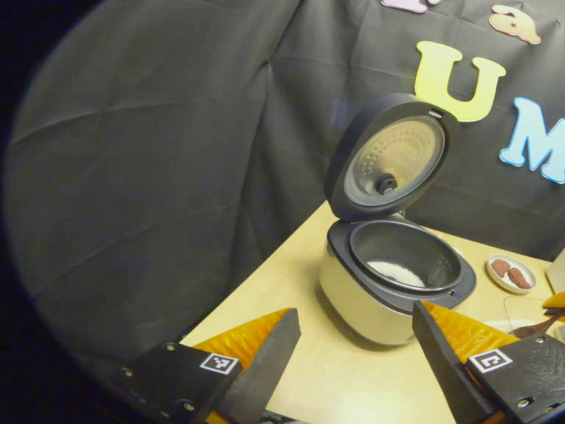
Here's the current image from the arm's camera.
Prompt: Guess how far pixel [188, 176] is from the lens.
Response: 729 mm

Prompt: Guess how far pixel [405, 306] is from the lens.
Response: 261 mm

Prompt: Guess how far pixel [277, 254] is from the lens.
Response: 618 mm

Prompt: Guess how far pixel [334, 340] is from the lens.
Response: 375 mm

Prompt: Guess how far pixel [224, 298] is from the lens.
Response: 1070 mm

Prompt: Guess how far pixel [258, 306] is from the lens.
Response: 449 mm

